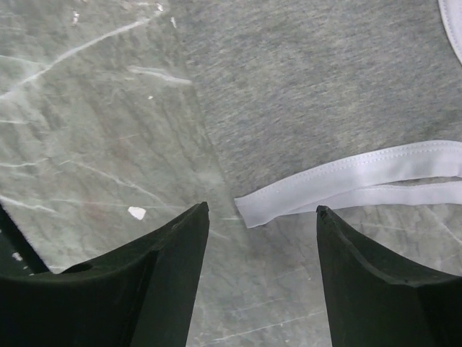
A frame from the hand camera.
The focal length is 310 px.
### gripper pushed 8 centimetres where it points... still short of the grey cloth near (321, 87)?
no

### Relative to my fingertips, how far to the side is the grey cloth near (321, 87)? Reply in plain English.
It comes to 3.0 centimetres right.

